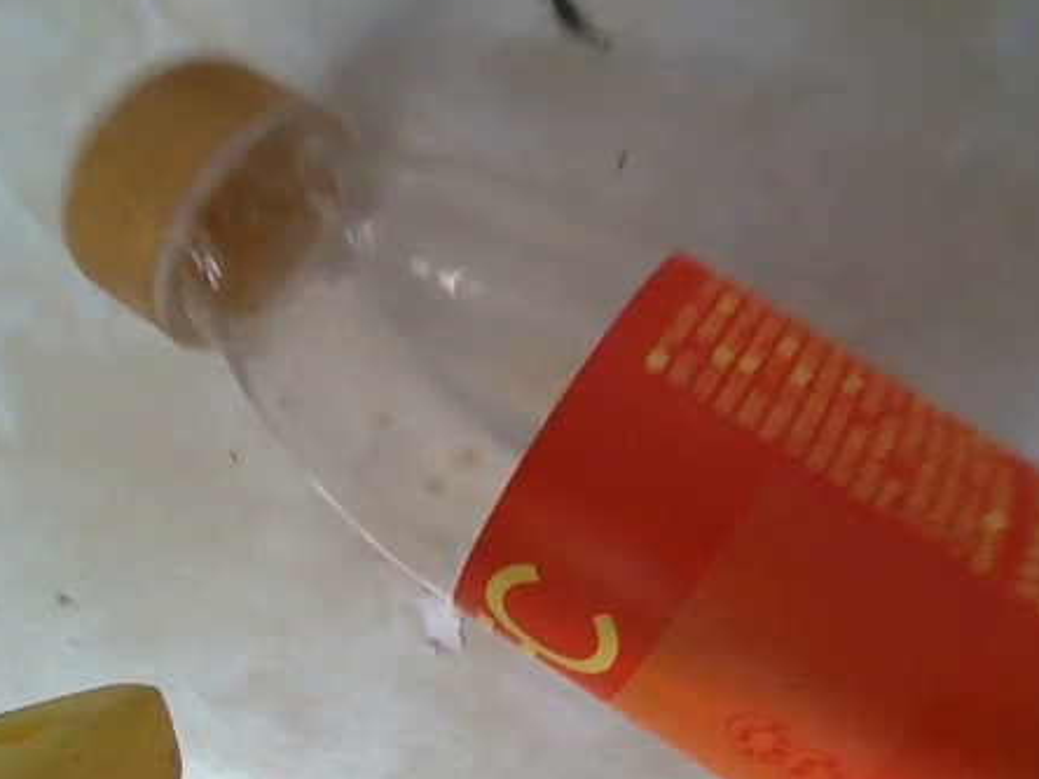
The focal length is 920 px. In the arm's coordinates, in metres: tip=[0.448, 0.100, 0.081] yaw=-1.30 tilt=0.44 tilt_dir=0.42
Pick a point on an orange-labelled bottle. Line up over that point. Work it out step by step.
Orange-labelled bottle: at (810, 586)
Where the gripper would land: (635, 691)
Gap right in the picture ~ 0.019 m
Gap up in the picture ~ 0.013 m
Picture right, in the arm's axes = (cos(yaw), sin(yaw)) = (cos(-1.30), sin(-1.30)) = (0.267, -0.964)
Picture up, in the arm's axes = (-sin(yaw), cos(yaw)) = (0.964, 0.267)
Move = gap right * picture right + gap up * picture up = 0.019 * (0.267, -0.964) + 0.013 * (0.964, 0.267) = (0.018, -0.015) m
Target = tip + move = (0.448, 0.100) + (0.018, -0.015) = (0.466, 0.085) m
Length of the move = sqrt(0.018**2 + (-0.015)**2) = 0.023 m
Lined up before the move (within 0.02 m)? 0.023 >= 0.02, so no
